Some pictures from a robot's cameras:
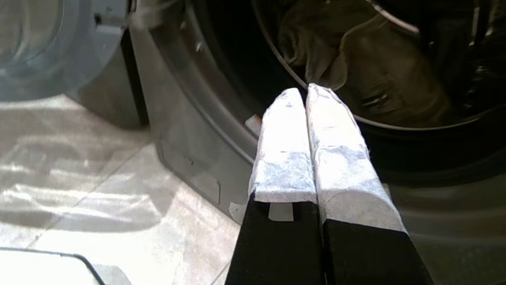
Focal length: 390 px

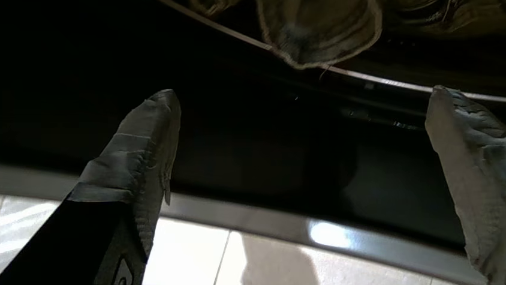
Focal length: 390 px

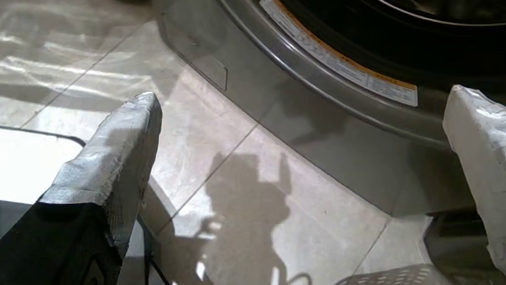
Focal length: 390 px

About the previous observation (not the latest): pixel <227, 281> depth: 63 cm.
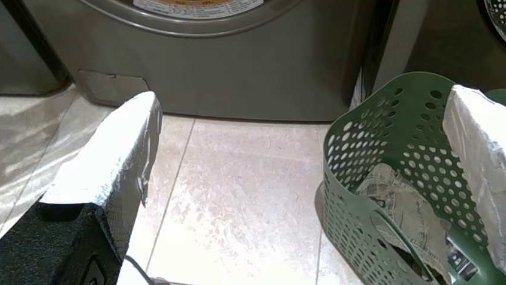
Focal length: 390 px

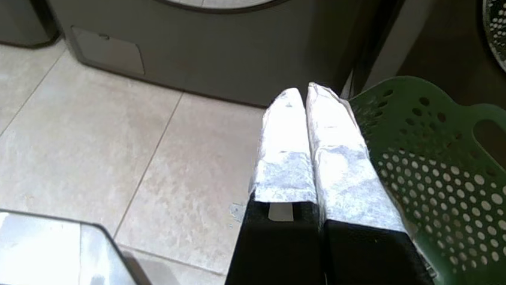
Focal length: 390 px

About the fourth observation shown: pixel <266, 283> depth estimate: 78 cm.
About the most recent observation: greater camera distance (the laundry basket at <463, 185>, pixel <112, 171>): Pixel <112, 171>.
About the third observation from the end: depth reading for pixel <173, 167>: 79 cm.
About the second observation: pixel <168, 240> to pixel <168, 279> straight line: 6 cm.
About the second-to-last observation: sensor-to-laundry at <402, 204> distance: 80 cm.
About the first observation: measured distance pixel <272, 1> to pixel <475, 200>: 41 cm.
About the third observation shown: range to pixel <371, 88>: 51 cm.
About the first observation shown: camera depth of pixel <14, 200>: 88 cm.
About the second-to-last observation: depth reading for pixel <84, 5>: 73 cm.
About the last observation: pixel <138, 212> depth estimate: 83 cm.
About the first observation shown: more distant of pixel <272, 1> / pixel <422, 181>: Pixel <272, 1>.
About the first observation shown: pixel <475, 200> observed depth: 46 cm.
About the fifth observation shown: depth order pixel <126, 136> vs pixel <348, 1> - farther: Pixel <126, 136>.
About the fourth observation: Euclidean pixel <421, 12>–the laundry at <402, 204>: 39 cm.
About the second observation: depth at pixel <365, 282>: 64 cm.
